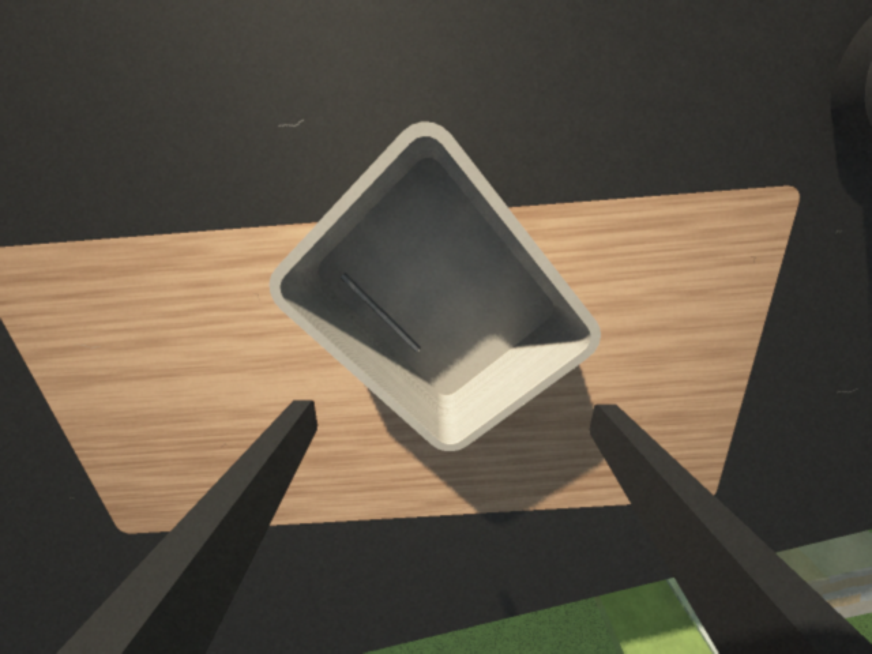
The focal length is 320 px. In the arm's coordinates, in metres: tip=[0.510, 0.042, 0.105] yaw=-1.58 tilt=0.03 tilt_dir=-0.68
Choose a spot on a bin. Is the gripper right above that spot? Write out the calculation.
Bin: at (435, 292)
Where the gripper would land: (443, 308)
Offset right in the image ~ -0.006 m
Offset up in the image ~ 0.013 m
Image right, in the arm's axes = (cos(yaw), sin(yaw)) = (cos(-1.58), sin(-1.58)) = (-0.009, -1.000)
Image up, in the arm's axes = (-sin(yaw), cos(yaw)) = (1.000, -0.009)
Move = offset right * image right + offset up * image up = -0.006 * (-0.009, -1.000) + 0.013 * (1.000, -0.009) = (0.013, 0.006) m
Goal = tip + move = (0.510, 0.042) + (0.013, 0.006) = (0.523, 0.048) m
Length of the move = sqrt(0.013**2 + 0.006**2) = 0.014 m
Lined up (within 0.02 m)? 0.014 < 0.02, so yes
